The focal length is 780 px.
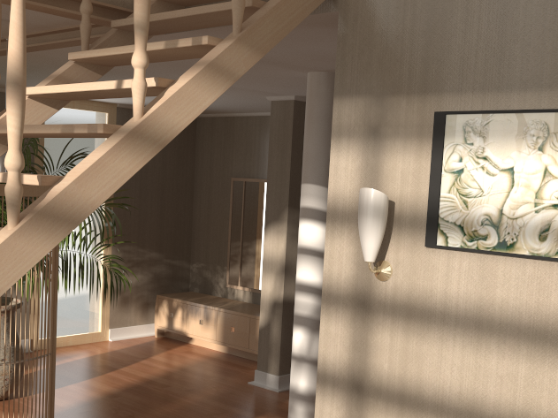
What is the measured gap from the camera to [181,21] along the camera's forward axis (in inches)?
128

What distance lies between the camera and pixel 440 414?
2824mm

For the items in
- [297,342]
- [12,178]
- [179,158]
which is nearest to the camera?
[12,178]

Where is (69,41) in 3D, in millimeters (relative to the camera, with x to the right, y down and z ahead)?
(-1124, -894, 4260)

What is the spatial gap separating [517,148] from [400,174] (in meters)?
0.48

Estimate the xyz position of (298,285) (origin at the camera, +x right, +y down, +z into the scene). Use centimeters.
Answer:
(12, 48, 495)

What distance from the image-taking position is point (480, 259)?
2732mm

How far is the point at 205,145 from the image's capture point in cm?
858

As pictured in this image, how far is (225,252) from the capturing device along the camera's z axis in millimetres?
8359

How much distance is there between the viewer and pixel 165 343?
314 inches

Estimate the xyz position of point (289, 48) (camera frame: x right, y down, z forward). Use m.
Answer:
(0.05, -0.82, 4.09)

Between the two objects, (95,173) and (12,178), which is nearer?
(12,178)

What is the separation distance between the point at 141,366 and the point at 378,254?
4.44 metres

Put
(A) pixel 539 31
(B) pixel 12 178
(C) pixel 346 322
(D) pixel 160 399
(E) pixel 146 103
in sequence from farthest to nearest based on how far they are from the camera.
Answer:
1. (E) pixel 146 103
2. (D) pixel 160 399
3. (C) pixel 346 322
4. (A) pixel 539 31
5. (B) pixel 12 178

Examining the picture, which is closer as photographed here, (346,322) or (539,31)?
(539,31)

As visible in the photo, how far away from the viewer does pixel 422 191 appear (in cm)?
289

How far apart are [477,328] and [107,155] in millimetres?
1392

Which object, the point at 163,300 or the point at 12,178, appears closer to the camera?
the point at 12,178

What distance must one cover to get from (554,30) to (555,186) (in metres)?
0.50

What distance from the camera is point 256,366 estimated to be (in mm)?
7202

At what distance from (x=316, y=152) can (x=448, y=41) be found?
82.7 inches

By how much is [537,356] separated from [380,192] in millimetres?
787

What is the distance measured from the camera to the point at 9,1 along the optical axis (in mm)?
3311
